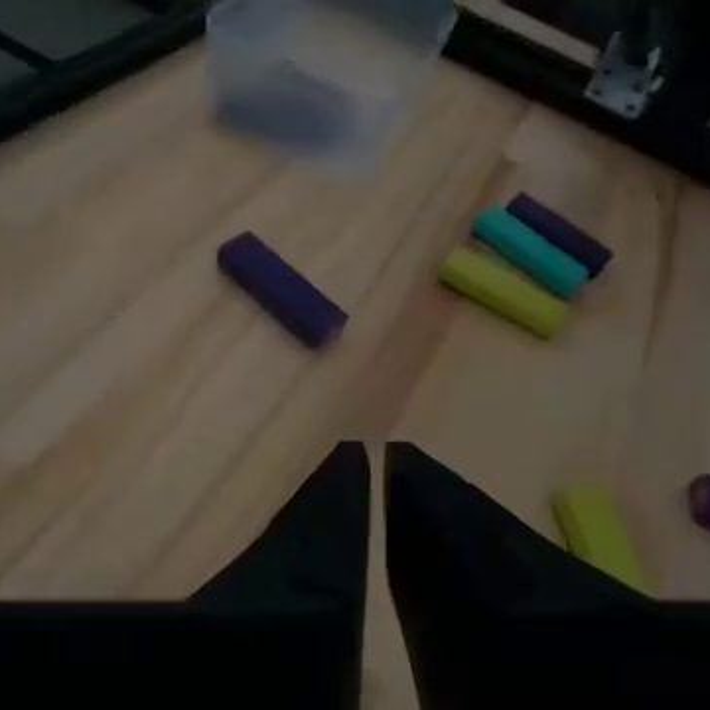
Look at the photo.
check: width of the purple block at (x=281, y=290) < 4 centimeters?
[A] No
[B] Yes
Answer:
[B] Yes
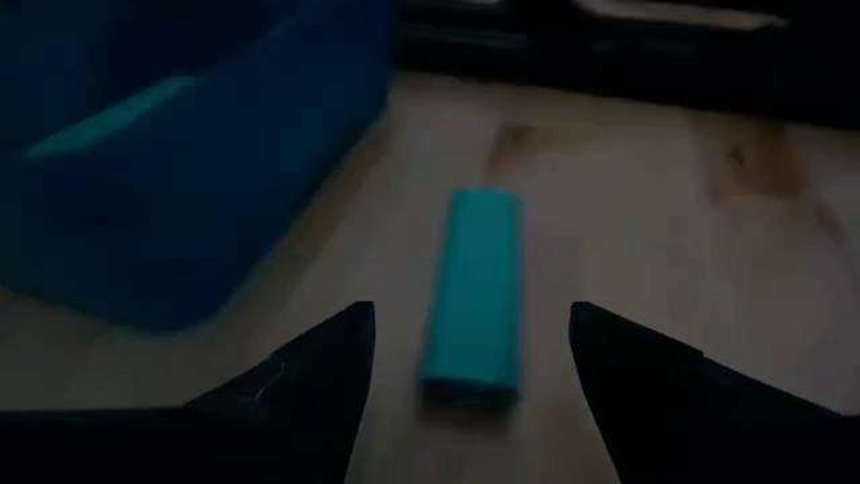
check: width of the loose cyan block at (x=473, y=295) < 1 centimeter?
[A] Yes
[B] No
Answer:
[B] No
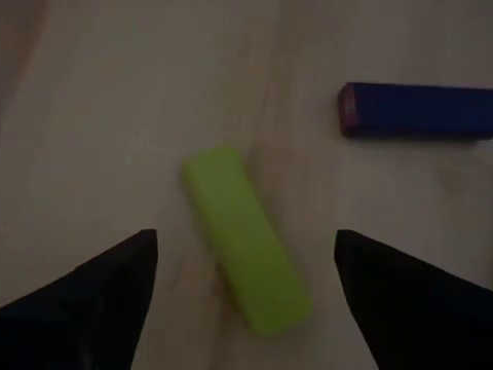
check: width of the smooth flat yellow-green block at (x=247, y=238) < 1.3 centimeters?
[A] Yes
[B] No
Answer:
[B] No
